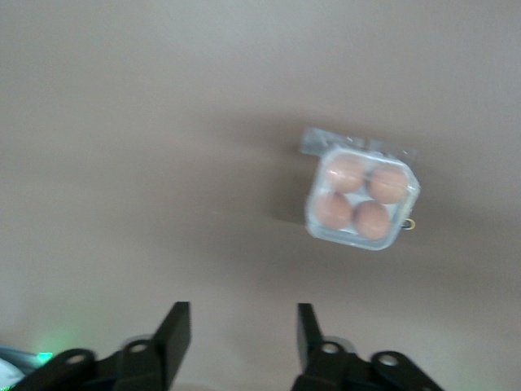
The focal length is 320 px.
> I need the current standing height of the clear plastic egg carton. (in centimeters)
5.7 cm.
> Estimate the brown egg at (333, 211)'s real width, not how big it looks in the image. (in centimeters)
4.3 cm.
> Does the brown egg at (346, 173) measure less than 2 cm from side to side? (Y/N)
N.
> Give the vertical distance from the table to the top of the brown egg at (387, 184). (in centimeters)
5.8 cm.
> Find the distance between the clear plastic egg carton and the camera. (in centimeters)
36.1 cm.
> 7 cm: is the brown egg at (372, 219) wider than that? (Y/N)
N.
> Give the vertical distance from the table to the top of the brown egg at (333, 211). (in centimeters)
5.0 cm.
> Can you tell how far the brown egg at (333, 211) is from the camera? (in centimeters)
35.2 cm.
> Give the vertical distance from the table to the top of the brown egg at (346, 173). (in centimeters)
4.7 cm.
